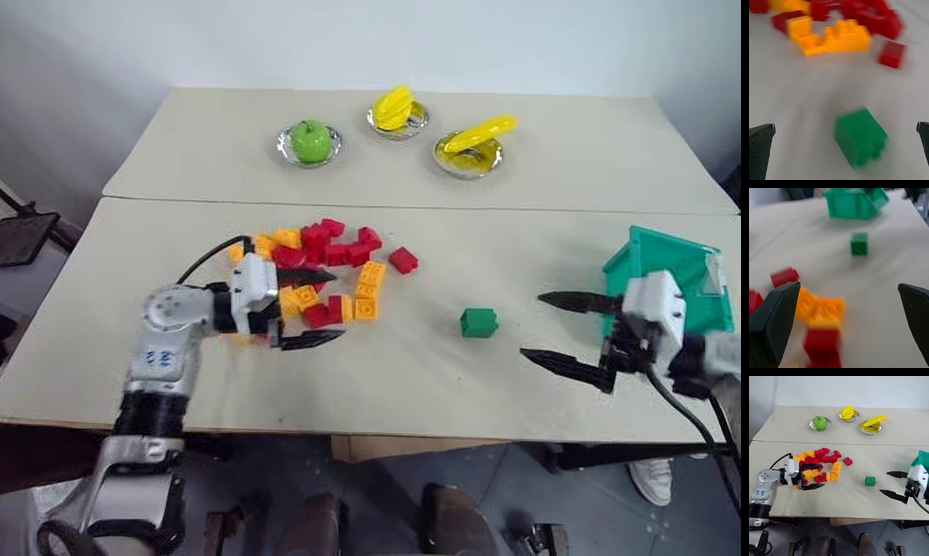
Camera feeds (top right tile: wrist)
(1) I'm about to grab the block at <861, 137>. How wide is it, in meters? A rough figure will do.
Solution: 0.04
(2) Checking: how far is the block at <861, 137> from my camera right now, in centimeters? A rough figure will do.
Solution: 17
